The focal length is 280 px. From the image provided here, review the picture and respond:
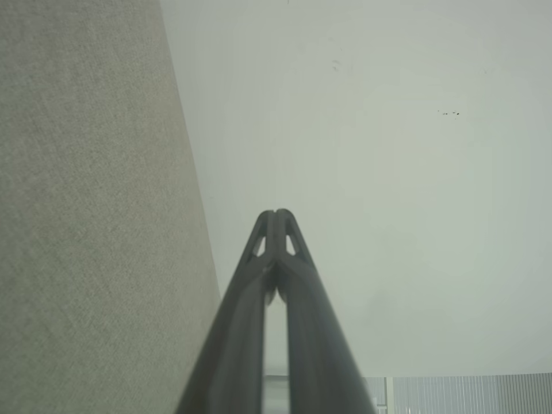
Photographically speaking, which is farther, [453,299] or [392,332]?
[392,332]

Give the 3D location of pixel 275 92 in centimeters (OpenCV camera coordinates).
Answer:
(-0.1, -23.1, 56.0)

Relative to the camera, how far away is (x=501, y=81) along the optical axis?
52.7 centimetres

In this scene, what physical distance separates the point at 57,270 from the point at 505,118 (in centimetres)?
77.9

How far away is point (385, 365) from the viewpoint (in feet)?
3.407

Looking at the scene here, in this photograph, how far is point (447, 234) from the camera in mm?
753

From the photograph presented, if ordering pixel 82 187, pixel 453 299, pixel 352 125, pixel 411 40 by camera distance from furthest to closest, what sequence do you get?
1. pixel 453 299
2. pixel 352 125
3. pixel 411 40
4. pixel 82 187

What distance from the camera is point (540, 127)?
57.2cm

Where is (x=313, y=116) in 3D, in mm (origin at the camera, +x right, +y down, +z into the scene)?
(78, -191, 584)

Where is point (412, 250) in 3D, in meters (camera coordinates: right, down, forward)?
(0.390, 0.124, 0.789)

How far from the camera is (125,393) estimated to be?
239 mm

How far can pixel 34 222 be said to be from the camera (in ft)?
0.508

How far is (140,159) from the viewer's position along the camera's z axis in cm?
25.3

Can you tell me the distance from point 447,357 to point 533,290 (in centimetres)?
37.2

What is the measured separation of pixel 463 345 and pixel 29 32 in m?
1.228

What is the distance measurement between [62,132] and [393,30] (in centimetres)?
54.5

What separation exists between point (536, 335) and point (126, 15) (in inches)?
51.00

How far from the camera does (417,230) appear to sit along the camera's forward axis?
2.453 ft

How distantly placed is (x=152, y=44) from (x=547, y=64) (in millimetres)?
709

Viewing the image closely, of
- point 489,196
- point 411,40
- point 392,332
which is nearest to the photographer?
point 411,40

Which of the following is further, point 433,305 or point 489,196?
point 433,305

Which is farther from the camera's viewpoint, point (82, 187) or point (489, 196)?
point (489, 196)

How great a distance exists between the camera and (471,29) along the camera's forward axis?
0.478 m
